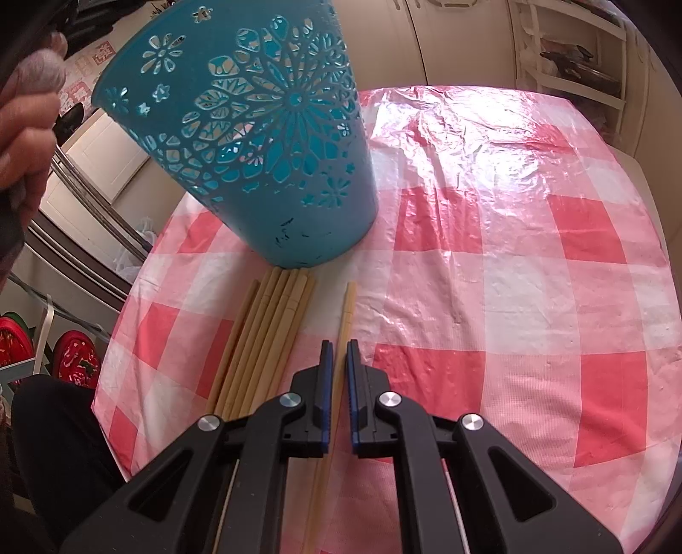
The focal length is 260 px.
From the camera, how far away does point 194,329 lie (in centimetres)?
17.3

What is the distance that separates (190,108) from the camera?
6.6 cm

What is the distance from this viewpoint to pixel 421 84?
0.777m

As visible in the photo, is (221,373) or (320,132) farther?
(221,373)

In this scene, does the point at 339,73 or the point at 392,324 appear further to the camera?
the point at 392,324

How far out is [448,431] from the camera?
0.225ft

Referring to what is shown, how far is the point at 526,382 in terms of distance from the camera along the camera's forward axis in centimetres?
9.1

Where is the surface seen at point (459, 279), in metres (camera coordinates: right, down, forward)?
(0.063, -0.003, 0.129)

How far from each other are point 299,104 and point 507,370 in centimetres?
14.4

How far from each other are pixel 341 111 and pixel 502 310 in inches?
4.80

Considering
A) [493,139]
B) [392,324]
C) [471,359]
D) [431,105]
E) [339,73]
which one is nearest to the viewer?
[339,73]

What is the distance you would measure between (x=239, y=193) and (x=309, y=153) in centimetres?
3.6

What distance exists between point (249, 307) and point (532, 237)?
186 mm

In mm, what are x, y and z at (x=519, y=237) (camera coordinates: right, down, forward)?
(105, -28, 128)

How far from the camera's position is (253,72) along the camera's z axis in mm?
64

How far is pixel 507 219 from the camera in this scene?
13.6 centimetres

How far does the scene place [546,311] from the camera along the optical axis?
0.103 meters

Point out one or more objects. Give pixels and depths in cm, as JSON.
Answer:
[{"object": "single chopstick", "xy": [348, 310], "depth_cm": 14.1}, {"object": "pink checked tablecloth", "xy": [511, 264], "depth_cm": 12.2}]
